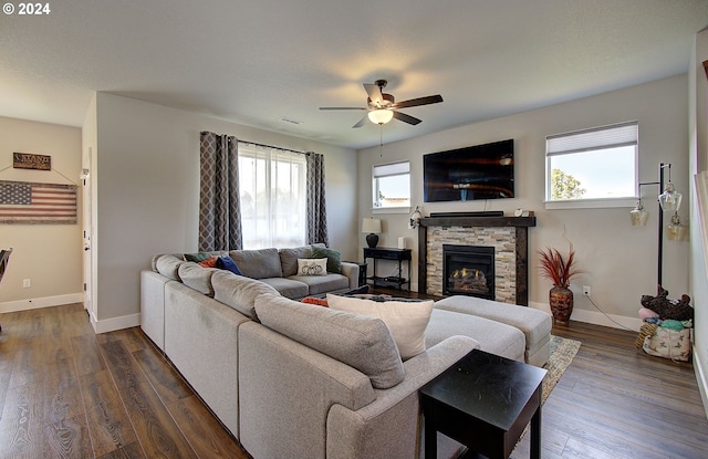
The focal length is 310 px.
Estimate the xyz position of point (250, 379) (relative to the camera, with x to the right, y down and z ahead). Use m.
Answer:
(-0.52, 0.76, 1.60)

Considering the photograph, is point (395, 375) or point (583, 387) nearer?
point (395, 375)

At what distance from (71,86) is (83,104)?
623mm

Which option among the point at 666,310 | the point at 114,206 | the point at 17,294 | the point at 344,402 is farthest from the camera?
the point at 17,294

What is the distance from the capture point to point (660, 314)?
3.00 metres

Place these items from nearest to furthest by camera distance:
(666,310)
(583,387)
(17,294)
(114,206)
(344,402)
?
(344,402) → (583,387) → (666,310) → (114,206) → (17,294)

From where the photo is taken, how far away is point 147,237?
156 inches

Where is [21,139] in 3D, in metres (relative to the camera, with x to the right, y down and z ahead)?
(-4.68, -1.26, 4.43)

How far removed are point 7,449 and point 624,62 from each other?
547cm

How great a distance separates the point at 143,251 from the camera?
3924 millimetres

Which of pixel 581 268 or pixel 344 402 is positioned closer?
pixel 344 402

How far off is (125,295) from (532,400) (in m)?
4.32

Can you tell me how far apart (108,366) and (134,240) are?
1604 millimetres

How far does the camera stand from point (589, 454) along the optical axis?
1735 mm

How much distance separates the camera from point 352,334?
1.21 metres

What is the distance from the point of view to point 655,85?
3.43m

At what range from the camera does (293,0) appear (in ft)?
6.92

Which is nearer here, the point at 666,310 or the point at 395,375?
the point at 395,375

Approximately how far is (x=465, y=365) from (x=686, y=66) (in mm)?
3896

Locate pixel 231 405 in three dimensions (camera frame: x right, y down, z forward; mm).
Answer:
(-695, 1000, 1791)

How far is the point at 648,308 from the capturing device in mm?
3145

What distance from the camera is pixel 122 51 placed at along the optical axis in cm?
271

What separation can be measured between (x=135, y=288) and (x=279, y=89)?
297 cm
